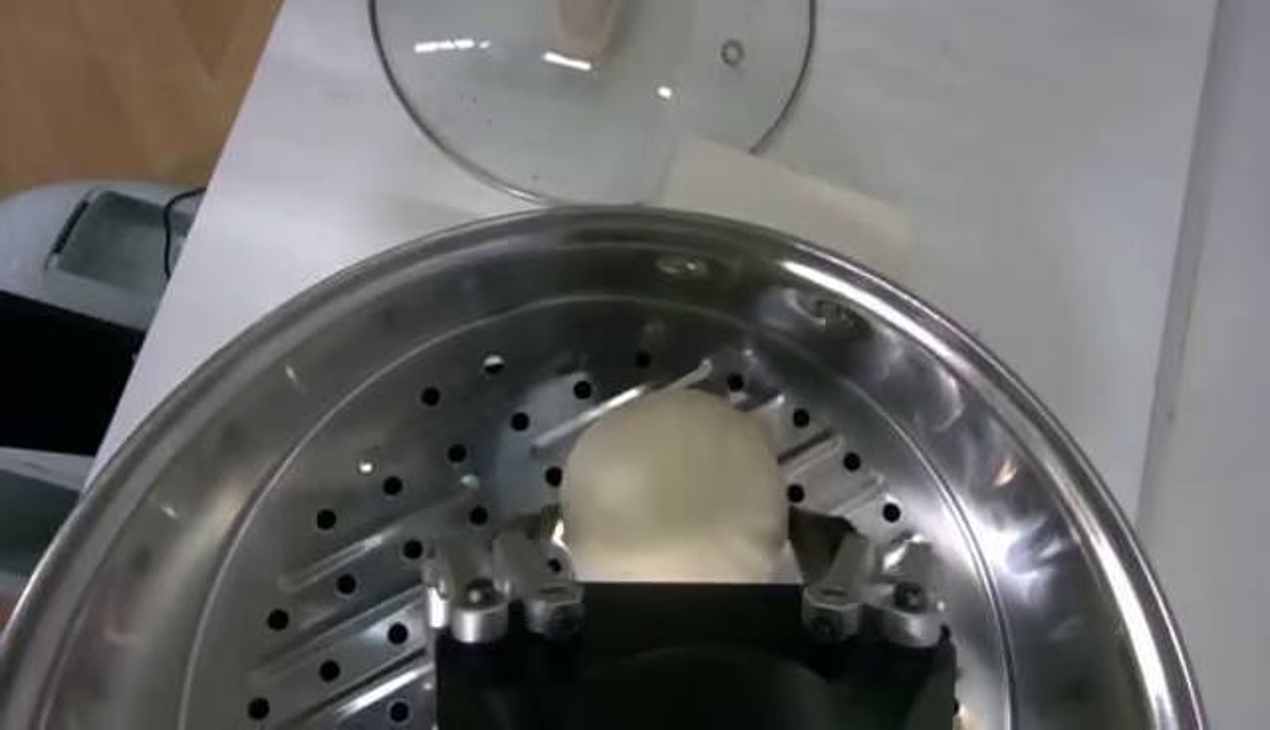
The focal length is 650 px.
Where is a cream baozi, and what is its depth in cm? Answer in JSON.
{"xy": [669, 481], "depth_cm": 22.5}
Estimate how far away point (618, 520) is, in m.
0.223
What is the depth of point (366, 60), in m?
0.408
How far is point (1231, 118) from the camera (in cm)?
42.3
